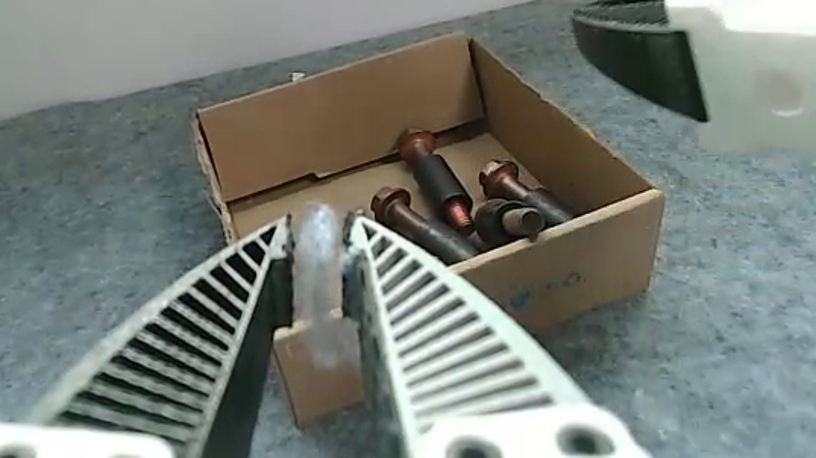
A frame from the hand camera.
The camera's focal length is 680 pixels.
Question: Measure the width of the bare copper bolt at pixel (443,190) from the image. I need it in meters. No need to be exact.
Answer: 0.02 m

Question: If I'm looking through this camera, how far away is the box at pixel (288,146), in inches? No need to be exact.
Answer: 14 in

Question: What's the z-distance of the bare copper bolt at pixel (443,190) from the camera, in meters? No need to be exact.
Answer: 0.32 m

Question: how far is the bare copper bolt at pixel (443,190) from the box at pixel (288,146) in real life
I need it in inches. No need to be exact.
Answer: 3 in

